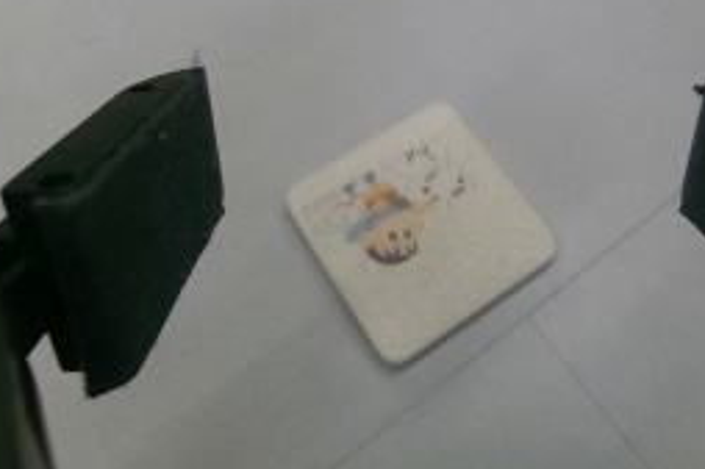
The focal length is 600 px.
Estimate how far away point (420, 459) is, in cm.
14.6
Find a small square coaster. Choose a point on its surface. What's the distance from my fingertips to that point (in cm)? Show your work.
Where the fingertips would meet: at (440, 135), depth ~ 10.8 cm
Small square coaster: at (423, 231), depth ~ 16.3 cm
Forward = object depth - fingertip depth = 16.3 - 10.8 = 5.5 cm
Right of the fingertips ~ -0.2 cm
Down from the fingertips ~ 2.4 cm
Straight-line distance = sqrt(forward**2 + right**2 + down**2) = sqrt(5.5**2 + (-0.2)**2 + 2.4**2) = 6.0 cm
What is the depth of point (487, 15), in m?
0.200
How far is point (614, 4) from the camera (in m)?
0.202
